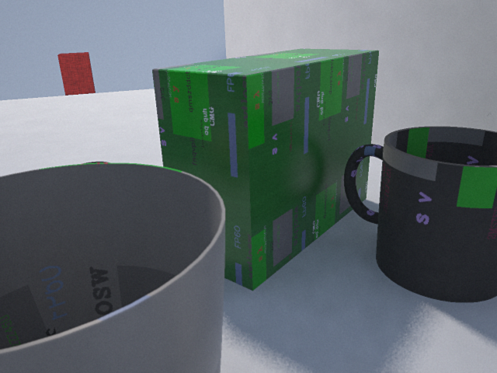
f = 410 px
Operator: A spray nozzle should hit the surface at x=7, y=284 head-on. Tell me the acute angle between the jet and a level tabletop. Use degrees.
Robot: 5
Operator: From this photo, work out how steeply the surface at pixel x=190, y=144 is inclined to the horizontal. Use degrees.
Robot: 90
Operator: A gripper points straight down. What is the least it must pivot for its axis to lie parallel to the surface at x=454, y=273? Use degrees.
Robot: 2
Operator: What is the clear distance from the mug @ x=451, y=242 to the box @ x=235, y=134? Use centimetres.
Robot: 0.9
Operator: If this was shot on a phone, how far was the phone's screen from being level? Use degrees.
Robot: 68
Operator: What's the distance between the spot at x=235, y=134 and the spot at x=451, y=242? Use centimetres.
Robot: 15.1
